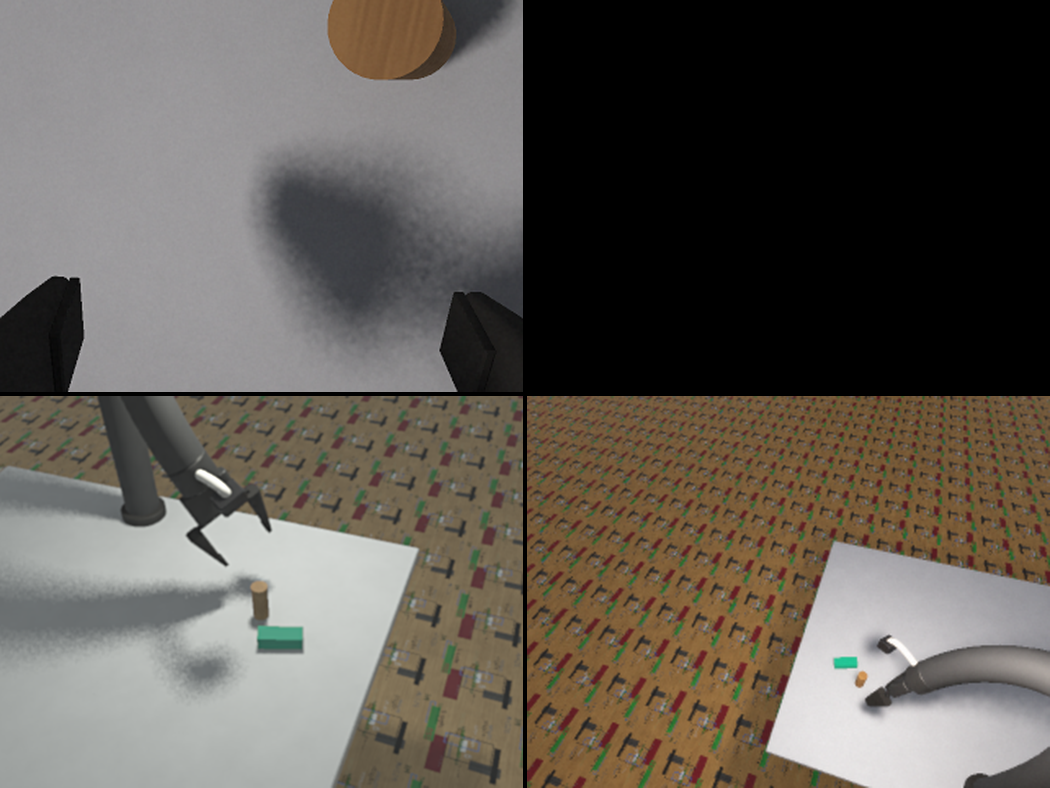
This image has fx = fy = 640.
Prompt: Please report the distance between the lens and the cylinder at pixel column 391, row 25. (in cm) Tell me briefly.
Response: Depth: 15.3 centimetres.

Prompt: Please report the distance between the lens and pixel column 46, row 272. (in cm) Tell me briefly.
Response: Depth: 27.6 centimetres.

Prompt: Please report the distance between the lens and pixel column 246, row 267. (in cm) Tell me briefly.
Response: Depth: 24.5 centimetres.

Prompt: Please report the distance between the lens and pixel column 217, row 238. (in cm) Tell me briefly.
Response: Depth: 24.7 centimetres.

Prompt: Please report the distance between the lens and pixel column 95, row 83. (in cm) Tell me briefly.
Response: Depth: 25.3 centimetres.

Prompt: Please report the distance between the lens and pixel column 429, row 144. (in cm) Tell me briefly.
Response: Depth: 21.6 centimetres.

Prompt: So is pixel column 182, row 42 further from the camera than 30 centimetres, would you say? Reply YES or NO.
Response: NO

